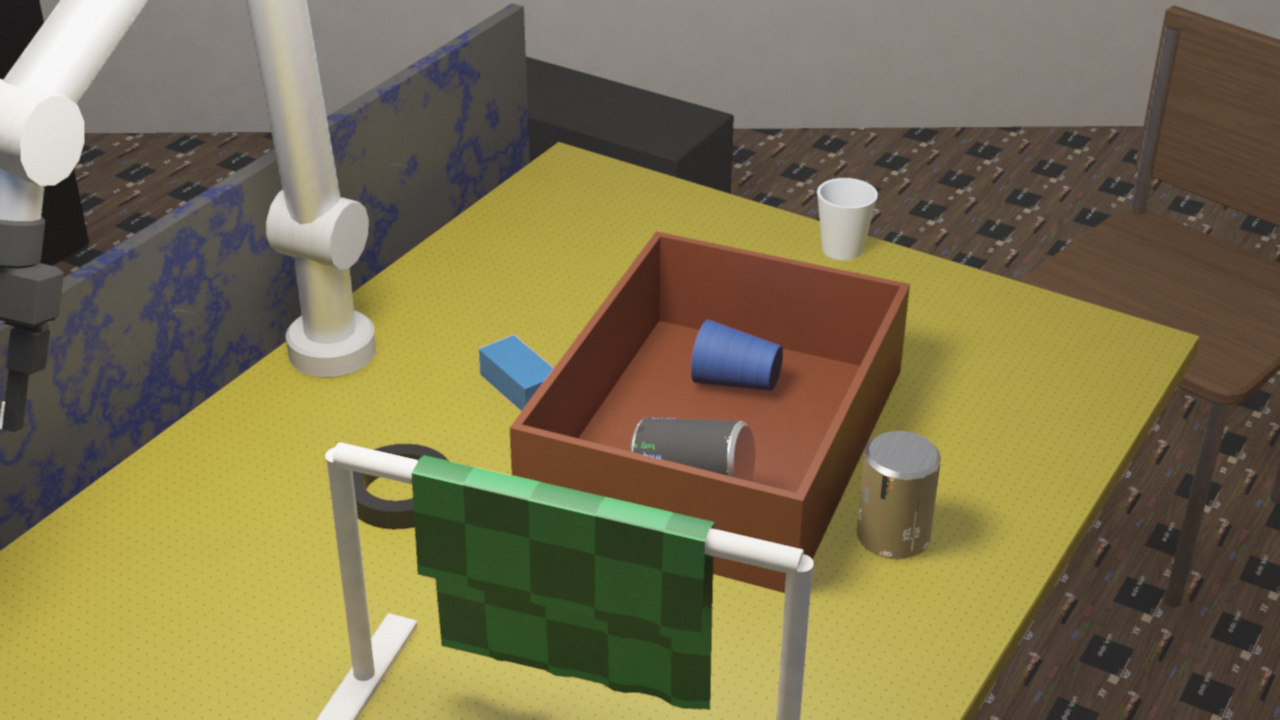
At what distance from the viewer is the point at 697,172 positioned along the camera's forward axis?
3468mm

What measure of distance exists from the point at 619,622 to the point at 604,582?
0.042m

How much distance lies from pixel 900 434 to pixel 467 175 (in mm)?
878

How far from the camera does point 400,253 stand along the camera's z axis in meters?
2.313

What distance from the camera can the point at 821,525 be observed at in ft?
5.771

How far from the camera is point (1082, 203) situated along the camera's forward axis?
4137mm

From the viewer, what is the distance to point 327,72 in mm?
4316

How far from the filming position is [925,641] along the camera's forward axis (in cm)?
166.2

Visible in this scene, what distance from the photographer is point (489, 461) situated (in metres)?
1.879

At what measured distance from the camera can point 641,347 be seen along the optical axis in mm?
2048

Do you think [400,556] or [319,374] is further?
[319,374]

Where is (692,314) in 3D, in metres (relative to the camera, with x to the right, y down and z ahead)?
(0.061, -0.053, 2.069)

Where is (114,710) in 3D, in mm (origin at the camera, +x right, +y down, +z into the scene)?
(-471, 314, 1585)

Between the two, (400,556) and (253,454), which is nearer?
(400,556)

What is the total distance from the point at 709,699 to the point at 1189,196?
3.011 meters

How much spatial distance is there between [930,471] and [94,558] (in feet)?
2.710

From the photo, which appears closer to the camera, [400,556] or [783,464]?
[400,556]
